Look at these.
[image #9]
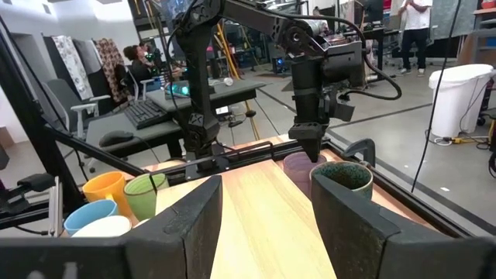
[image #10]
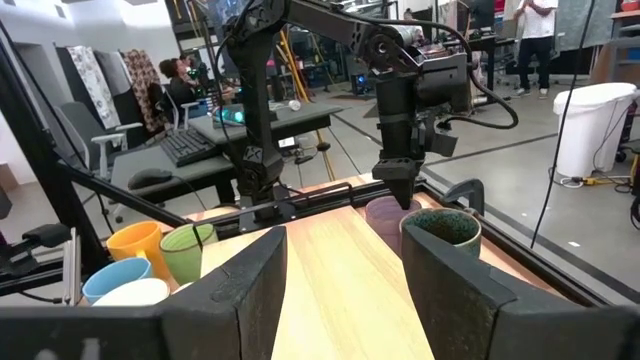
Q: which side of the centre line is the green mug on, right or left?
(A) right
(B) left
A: (B) left
